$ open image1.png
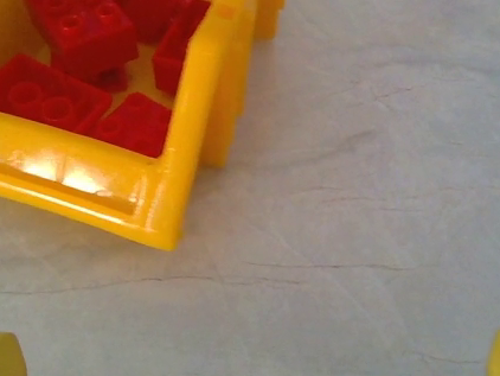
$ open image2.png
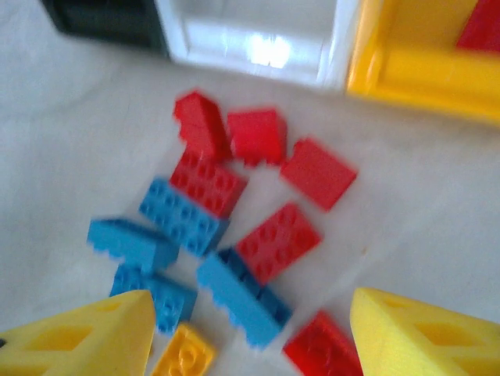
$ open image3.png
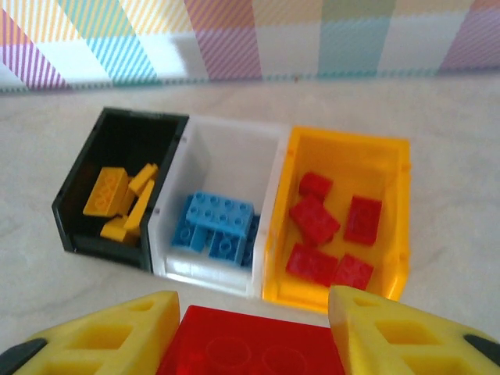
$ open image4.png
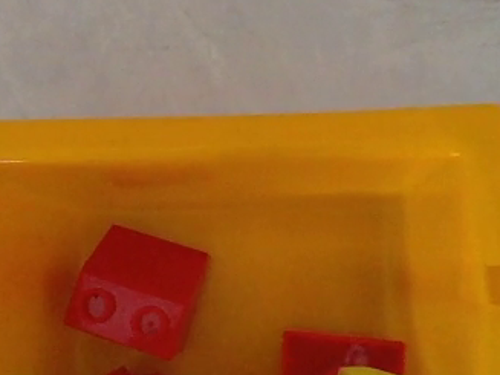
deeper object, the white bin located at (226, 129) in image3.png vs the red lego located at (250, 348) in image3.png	the white bin
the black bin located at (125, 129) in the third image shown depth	0.401 metres
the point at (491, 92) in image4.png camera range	0.203 metres
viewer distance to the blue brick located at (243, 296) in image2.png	0.185 metres
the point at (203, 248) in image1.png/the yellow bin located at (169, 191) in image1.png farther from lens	the point at (203, 248) in image1.png
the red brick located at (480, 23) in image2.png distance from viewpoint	0.153 metres
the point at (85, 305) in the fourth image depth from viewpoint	0.161 metres
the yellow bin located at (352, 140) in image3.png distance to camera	0.320 metres
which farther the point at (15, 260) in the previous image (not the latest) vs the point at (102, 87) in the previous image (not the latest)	the point at (102, 87) in the previous image (not the latest)
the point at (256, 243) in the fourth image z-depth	0.194 metres
